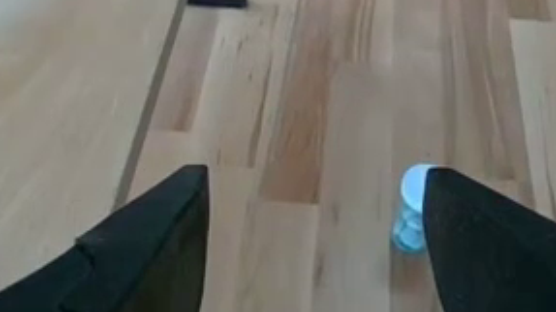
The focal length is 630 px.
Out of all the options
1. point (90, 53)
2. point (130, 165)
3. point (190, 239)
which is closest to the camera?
point (190, 239)

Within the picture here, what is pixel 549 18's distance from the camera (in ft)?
1.562

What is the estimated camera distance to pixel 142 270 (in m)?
0.069

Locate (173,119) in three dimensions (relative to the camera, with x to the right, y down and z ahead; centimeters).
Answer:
(-7.2, -2.6, 43.3)

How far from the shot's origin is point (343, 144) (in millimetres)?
420

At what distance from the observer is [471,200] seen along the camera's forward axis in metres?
0.092

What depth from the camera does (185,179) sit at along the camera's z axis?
0.099 meters

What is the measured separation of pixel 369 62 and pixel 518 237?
0.387 metres

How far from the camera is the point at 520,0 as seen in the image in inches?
19.18

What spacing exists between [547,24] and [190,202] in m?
0.454

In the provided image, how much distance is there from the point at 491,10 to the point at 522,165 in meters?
0.140

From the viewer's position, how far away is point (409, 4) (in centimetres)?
48.7

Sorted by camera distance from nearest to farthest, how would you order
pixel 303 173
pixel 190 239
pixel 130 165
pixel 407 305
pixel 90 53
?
1. pixel 190 239
2. pixel 130 165
3. pixel 90 53
4. pixel 407 305
5. pixel 303 173

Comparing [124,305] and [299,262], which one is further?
[299,262]

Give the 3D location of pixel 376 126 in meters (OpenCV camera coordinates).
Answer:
(0.067, -0.020, 0.427)

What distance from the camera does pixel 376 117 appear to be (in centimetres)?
43.1

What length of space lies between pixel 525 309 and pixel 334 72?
0.384m

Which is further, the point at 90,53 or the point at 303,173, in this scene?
the point at 303,173

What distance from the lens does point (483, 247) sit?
86 millimetres

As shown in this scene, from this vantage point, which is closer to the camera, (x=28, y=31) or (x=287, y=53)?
(x=28, y=31)

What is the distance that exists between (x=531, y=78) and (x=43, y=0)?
1.088 feet

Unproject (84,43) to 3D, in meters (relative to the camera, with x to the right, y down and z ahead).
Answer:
(-0.086, -0.050, 0.275)

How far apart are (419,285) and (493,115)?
0.136 metres
